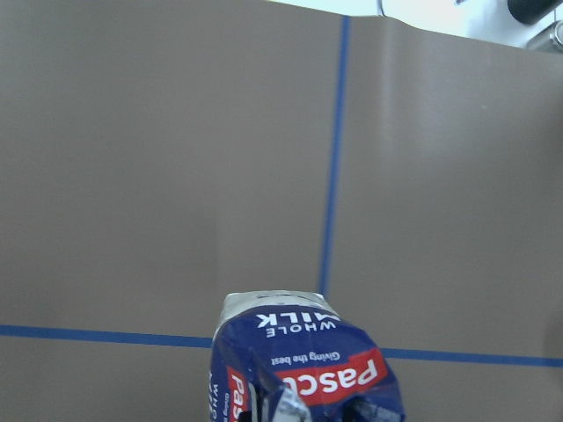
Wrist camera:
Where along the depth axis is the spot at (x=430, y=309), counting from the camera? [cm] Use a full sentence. The range from the camera to the spot at (x=430, y=309) is 47.7 centimetres.
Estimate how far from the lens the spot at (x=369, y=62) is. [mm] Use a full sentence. Seen from the camera, the spot at (x=369, y=62) lies at a depth of 518 millimetres.
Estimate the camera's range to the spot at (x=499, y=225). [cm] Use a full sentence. In camera coordinates, the spot at (x=499, y=225) has a depth of 51.1 centimetres.
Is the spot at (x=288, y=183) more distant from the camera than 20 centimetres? Yes.
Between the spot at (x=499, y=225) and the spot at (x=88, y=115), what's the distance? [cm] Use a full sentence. The vector from the spot at (x=499, y=225) to the spot at (x=88, y=115) has a length of 50.2 centimetres.
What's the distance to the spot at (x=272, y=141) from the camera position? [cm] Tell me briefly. The depth of the spot at (x=272, y=141) is 47.8 centimetres.
